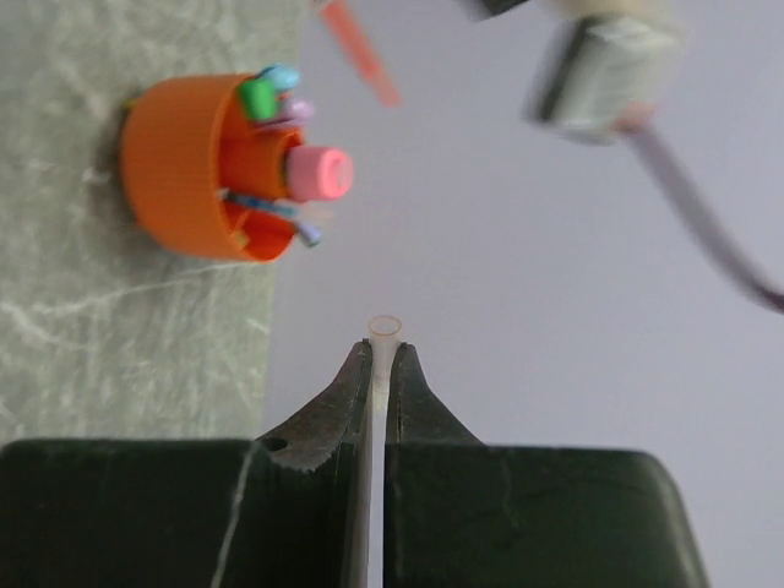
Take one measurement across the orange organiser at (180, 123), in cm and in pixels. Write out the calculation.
Real size ≈ 13.4 cm
Edges: (202, 256), (216, 75)
Size in pixels = √((216 − 202)² + (256 − 75)²) = 182 px
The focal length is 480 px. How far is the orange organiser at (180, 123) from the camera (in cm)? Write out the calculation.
Depth = focal length × real size / size in pixels = 480 × 13.4 / 182 = 35.3 cm
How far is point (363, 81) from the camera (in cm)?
61.2
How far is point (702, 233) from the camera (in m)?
0.517
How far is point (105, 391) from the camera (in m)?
0.367
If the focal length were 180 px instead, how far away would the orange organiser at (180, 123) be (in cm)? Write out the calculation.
Depth = focal length × real size / size in pixels = 180 × 13.4 / 182 = 13.3 cm
